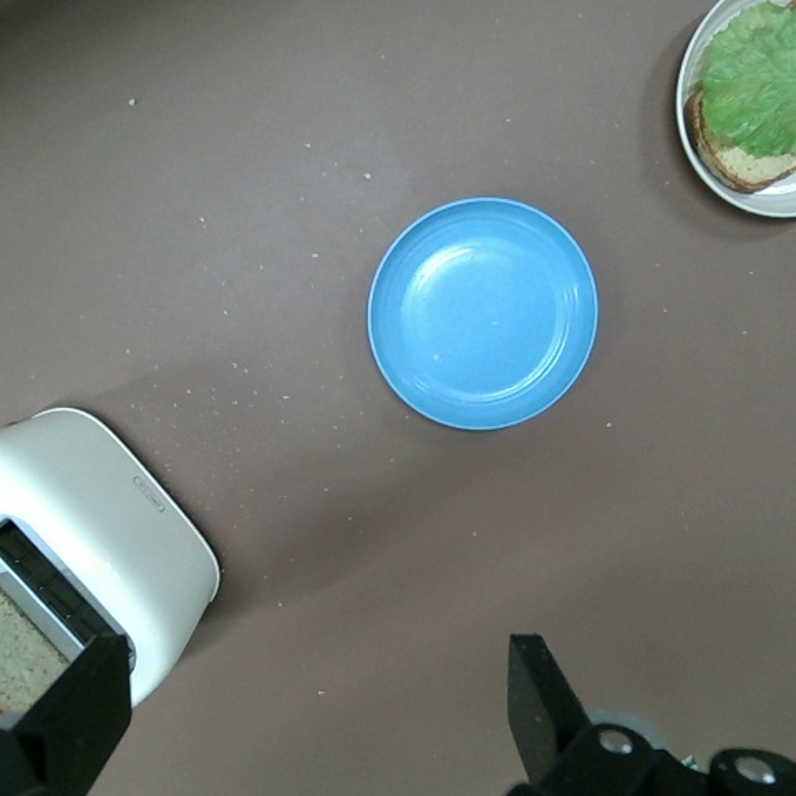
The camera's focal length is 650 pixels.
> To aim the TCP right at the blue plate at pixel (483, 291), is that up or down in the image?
Up.
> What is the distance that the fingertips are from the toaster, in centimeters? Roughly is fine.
Around 34 cm.
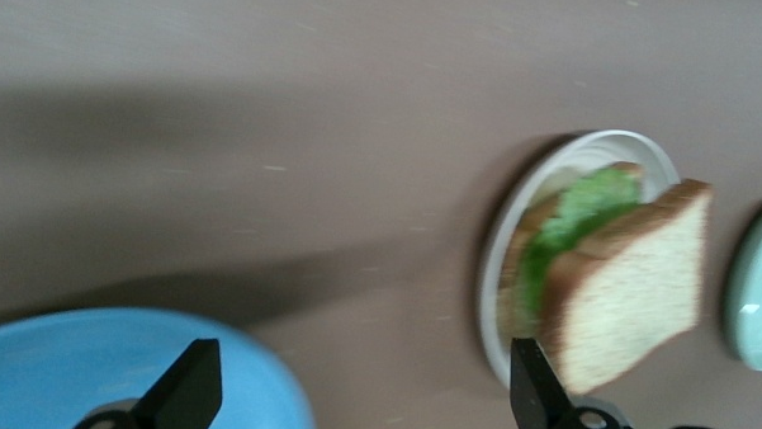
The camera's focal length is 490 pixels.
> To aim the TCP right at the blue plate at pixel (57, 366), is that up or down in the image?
Down.
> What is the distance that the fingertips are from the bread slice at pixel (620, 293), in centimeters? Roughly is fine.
Around 19 cm.
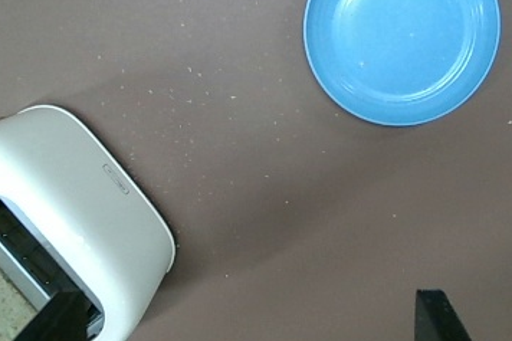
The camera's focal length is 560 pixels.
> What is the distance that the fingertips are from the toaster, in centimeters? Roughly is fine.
Around 35 cm.
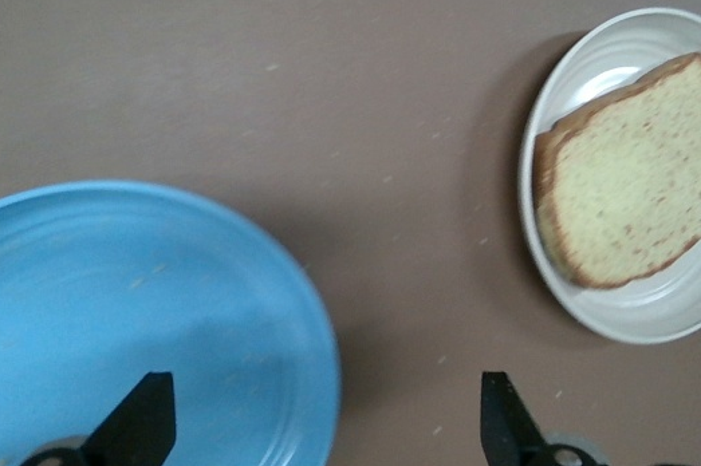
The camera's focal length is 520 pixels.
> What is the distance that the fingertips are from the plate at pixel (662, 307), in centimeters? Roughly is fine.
Around 25 cm.
